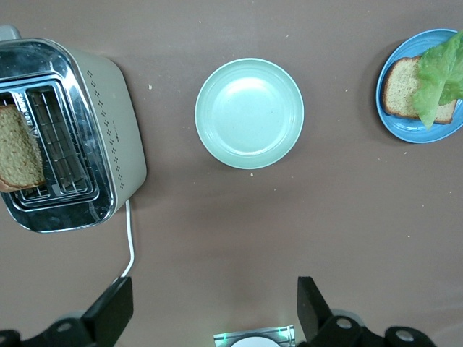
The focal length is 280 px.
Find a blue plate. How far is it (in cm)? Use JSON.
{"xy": [405, 130], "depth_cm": 53.8}
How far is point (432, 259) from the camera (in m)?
0.630
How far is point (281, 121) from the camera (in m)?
0.529
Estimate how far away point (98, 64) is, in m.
0.408
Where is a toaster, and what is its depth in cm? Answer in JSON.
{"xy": [109, 123], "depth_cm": 39.8}
